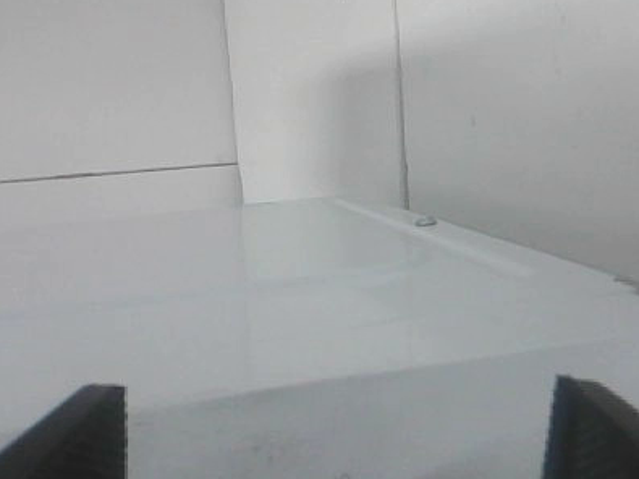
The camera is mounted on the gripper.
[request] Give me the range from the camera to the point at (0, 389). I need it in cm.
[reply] 15.8 cm
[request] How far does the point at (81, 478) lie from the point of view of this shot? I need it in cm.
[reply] 10.1 cm
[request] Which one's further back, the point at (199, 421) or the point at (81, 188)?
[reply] the point at (81, 188)
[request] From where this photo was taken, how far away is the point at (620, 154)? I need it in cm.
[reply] 23.1 cm
